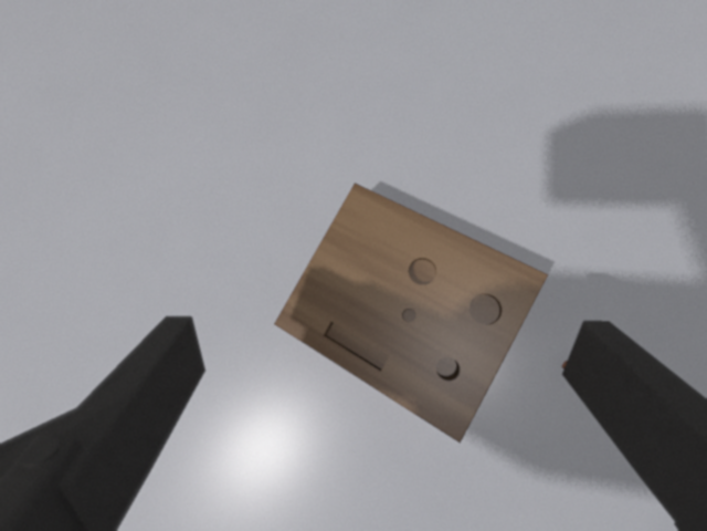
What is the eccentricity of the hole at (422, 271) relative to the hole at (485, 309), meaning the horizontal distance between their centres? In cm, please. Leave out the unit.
2.7
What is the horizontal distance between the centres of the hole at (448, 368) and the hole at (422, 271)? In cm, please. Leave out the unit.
3.7
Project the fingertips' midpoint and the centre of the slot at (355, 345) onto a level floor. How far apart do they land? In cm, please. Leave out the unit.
1.5
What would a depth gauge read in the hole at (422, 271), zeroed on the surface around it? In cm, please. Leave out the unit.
0.4
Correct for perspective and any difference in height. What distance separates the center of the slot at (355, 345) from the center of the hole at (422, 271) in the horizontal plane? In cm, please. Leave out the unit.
3.9
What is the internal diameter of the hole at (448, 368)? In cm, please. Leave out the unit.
0.8
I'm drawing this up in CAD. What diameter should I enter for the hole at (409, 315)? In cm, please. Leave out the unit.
0.5
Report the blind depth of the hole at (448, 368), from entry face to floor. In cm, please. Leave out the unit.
1.2
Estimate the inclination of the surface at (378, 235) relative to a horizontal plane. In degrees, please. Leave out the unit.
0
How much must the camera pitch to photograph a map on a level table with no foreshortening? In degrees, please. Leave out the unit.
14
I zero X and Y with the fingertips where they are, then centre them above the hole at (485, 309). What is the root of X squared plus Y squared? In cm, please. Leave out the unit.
3.6
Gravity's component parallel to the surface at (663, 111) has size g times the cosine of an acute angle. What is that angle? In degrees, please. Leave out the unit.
90
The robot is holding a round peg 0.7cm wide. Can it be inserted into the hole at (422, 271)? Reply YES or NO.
YES.
